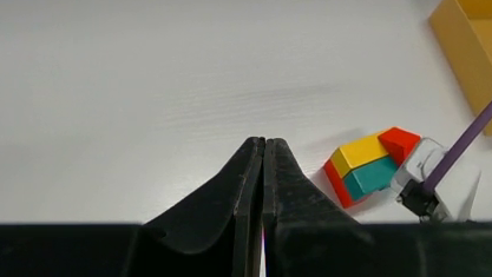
### To bring the teal block near (371, 177) into line with the stationary gripper, toward which side of the picture should it be moved?
A. left
B. right
A

### Should the gripper move right or left so that it ends up farther from the red block near (400, 142)?
A. right
B. left
B

### Is advancing the gripper 7 cm enough to take its fingertips past the red block near (400, 142)?
A. Yes
B. No
B

### State whether the yellow block near (355, 153) appears to the left or right of the gripper in the photo.
A. left
B. right
B

